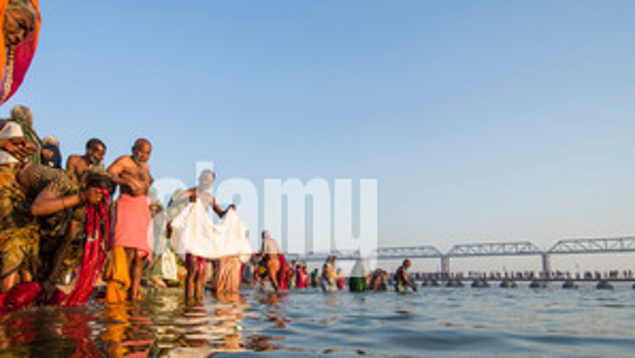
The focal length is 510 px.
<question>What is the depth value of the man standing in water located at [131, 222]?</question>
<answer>410.1cm.</answer>
